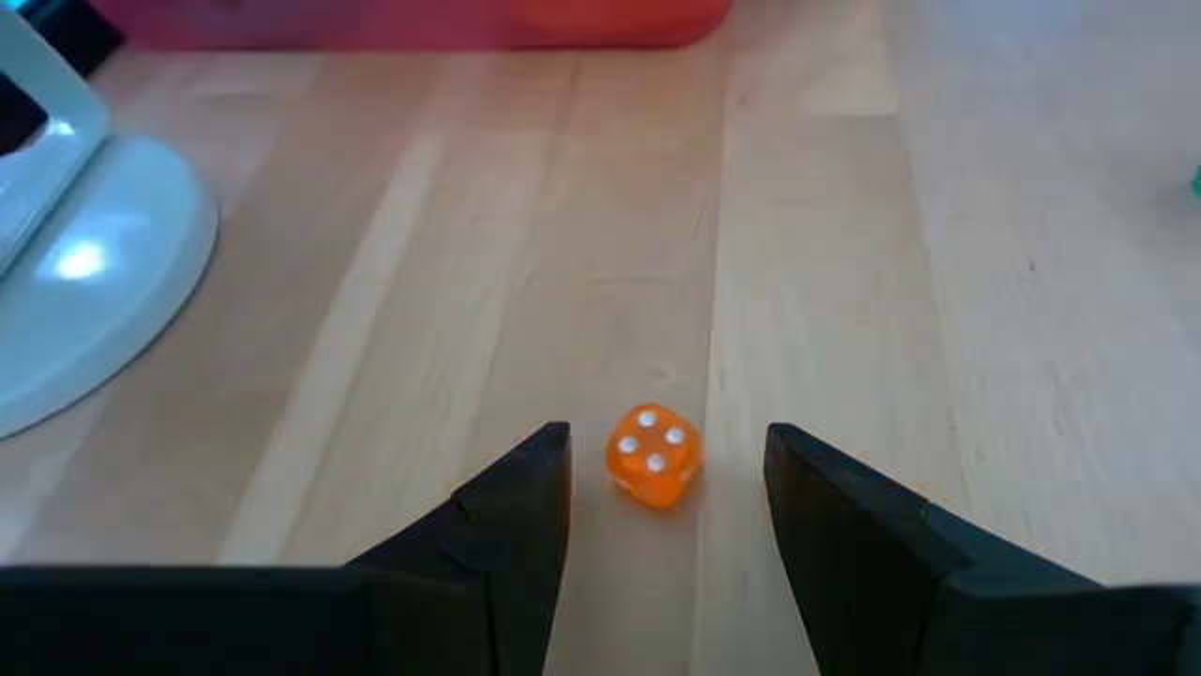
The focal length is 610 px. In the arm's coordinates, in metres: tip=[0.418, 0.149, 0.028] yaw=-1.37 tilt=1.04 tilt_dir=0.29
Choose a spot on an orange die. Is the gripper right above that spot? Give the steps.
Orange die: at (653, 460)
Going straight down, the gripper lands at: (665, 468)
Gap right in the image ≈ -0.002 m
Gap up in the image ≈ 0.002 m
Image right, in the arm's axes = (cos(yaw), sin(yaw)) = (cos(-1.37), sin(-1.37)) = (0.199, -0.980)
Image up, in the arm's axes = (-sin(yaw), cos(yaw)) = (0.980, 0.199)
Move = gap right × image right + gap up × image up = -0.002 × (0.199, -0.980) + 0.002 × (0.980, 0.199) = (0.002, 0.002) m
Goal = tip + move = (0.418, 0.149) + (0.002, 0.002) = (0.420, 0.151) m
Length of the move = √(0.002² + 0.002²) = 0.003 m
Lined up (within 0.02 m)? 0.003 < 0.02, so yes
